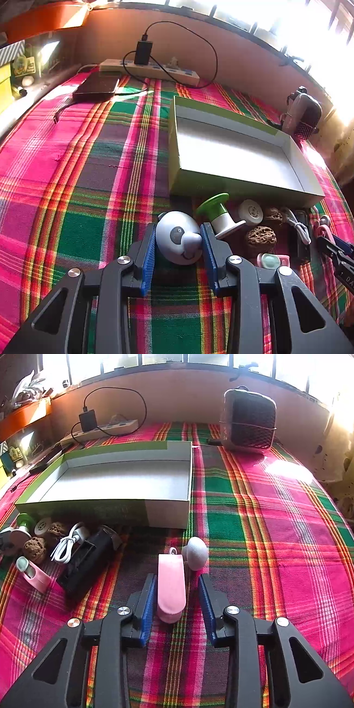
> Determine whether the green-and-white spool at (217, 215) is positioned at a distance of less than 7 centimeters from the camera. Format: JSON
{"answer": false}
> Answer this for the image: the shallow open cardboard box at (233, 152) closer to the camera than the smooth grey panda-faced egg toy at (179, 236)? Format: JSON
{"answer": false}
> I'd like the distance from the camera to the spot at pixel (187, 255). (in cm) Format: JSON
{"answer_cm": 10.4}
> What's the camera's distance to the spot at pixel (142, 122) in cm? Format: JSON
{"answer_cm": 21.9}
